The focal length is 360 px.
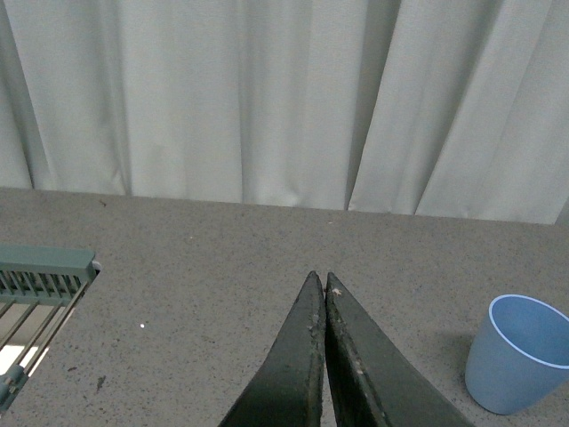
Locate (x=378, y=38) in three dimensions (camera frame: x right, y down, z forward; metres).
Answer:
(0.137, -0.274, 0.512)

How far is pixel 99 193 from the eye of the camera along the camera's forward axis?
2.220 ft

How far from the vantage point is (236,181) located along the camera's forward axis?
0.645m

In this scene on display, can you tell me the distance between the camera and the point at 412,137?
0.573m

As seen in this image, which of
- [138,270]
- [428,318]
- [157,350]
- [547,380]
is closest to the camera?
[547,380]

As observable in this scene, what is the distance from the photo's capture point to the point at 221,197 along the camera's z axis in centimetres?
66.7

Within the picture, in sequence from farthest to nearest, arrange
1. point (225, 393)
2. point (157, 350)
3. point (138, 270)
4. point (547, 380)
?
point (138, 270) > point (157, 350) > point (225, 393) > point (547, 380)

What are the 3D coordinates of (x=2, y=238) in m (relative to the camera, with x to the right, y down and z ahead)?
(-0.443, 0.019, 0.551)

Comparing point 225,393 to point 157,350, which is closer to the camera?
point 225,393

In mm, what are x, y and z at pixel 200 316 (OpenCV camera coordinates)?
(-104, 112, 441)

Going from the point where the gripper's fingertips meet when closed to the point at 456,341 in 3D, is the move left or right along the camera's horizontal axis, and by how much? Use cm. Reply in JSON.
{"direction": "right", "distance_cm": 19.9}

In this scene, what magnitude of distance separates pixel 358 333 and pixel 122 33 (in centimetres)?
59.6

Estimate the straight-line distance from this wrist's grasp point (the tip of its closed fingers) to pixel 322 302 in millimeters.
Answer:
17

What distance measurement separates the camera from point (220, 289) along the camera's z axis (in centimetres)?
48.1

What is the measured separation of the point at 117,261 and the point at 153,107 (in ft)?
0.837

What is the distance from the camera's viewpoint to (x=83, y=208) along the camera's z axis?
0.629 metres

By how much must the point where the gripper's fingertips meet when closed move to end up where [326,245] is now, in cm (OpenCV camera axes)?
(5.7, 1.3, 47.1)

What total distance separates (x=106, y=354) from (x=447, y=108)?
1.906 feet

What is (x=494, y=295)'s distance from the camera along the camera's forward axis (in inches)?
19.73

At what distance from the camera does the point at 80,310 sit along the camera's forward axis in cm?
44.1

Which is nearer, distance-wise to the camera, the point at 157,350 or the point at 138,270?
the point at 157,350

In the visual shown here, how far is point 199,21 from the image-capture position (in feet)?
1.631

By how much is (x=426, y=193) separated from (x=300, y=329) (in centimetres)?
61.1

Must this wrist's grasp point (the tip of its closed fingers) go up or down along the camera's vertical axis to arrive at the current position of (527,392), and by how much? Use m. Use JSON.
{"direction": "down", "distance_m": 0.130}

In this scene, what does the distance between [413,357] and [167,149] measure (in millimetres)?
499

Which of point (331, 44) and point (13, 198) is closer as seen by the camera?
point (331, 44)

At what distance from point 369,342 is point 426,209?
62.8 centimetres
